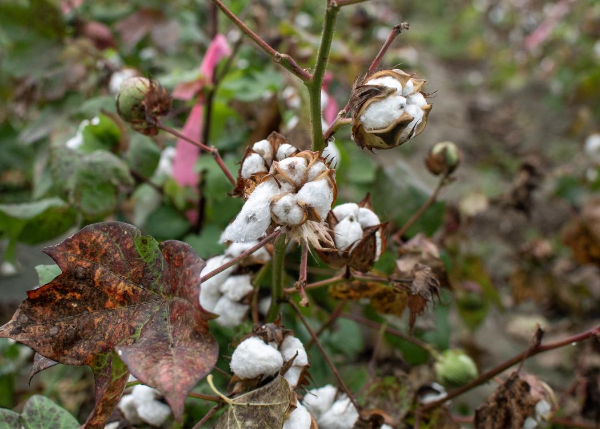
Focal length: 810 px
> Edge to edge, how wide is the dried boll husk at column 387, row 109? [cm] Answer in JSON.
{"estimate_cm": 3.9}
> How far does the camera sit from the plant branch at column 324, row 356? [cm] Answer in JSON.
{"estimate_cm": 50.7}
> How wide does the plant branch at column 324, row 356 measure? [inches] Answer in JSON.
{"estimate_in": 0.1}
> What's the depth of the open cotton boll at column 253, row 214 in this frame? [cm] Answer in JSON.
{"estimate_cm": 40.0}
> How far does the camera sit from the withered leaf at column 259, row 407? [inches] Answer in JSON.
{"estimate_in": 17.0}
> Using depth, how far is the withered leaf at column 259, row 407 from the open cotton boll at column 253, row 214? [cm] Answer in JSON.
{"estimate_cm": 10.8}
